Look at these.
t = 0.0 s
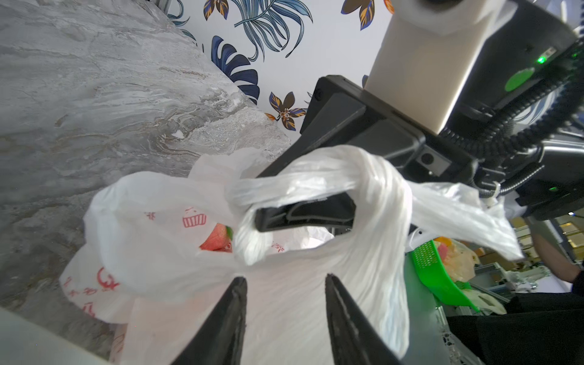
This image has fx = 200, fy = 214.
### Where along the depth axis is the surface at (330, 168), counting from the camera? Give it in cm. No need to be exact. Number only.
9

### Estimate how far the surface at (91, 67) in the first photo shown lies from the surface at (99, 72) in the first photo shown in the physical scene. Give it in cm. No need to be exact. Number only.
1

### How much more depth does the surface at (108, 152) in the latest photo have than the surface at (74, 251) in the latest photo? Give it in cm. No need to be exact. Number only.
7

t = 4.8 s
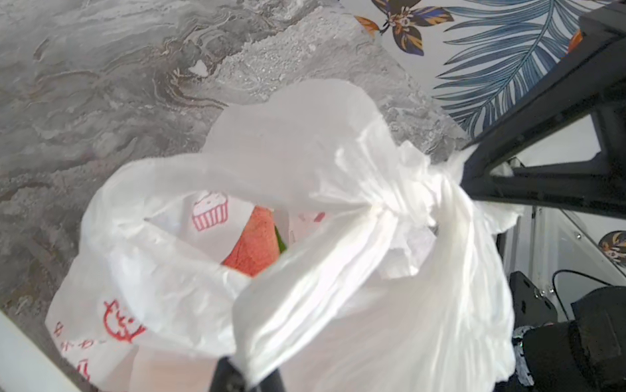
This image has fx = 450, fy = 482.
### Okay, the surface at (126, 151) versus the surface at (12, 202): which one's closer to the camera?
surface at (12, 202)

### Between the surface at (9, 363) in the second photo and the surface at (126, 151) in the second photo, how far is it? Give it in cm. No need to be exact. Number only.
20

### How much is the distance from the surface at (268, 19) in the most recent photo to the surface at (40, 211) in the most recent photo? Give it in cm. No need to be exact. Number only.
34

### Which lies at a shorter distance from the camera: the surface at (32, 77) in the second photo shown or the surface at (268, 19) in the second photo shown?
surface at (32, 77) in the second photo shown

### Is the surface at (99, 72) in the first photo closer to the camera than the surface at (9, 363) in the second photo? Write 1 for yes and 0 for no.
0

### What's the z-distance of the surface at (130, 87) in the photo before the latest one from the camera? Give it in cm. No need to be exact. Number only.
36

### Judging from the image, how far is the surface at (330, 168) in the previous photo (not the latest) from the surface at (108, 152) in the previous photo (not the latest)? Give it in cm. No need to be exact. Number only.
33

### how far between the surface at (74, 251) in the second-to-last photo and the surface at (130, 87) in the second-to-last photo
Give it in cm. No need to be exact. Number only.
27

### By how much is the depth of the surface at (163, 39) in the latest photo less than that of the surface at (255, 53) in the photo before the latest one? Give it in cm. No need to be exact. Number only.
20

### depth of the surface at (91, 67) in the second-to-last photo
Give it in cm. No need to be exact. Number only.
33

